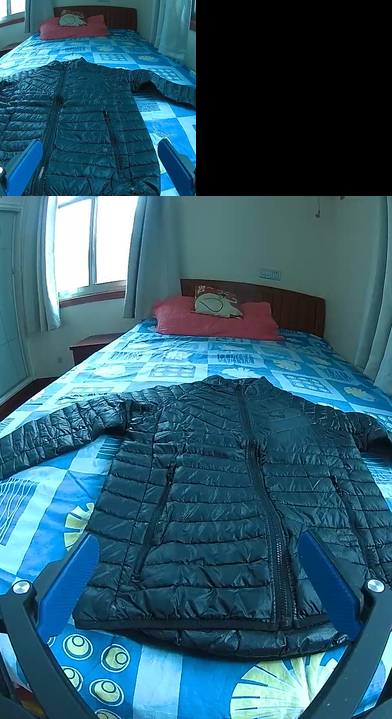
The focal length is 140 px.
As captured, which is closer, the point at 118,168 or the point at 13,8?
the point at 118,168

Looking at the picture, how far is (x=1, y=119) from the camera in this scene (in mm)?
339

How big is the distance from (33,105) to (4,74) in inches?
17.39

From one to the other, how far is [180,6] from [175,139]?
0.737 metres

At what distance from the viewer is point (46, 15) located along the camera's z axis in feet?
5.088

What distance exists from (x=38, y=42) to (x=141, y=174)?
1.468 m

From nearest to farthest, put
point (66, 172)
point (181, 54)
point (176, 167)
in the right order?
point (176, 167) → point (66, 172) → point (181, 54)

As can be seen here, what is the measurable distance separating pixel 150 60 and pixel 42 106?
2.289 ft

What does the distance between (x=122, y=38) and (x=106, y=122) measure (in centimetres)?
125.9

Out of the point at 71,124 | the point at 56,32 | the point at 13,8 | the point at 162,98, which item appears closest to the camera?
the point at 71,124

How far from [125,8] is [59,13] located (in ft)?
2.924

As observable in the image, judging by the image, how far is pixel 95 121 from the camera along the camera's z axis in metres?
0.358

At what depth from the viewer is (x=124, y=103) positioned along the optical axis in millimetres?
418

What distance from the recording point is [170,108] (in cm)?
41.2

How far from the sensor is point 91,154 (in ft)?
0.892

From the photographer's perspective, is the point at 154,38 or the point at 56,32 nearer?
the point at 154,38

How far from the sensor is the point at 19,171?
0.068m

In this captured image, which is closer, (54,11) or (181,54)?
(181,54)

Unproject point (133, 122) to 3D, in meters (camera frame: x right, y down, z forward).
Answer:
(0.092, 0.062, 0.350)

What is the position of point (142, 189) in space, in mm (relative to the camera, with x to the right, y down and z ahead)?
(76, 157, 192)

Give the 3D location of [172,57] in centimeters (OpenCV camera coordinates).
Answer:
(46.5, -25.9, 75.4)

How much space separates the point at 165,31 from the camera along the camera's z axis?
2.345ft

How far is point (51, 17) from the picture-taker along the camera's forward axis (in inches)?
62.33
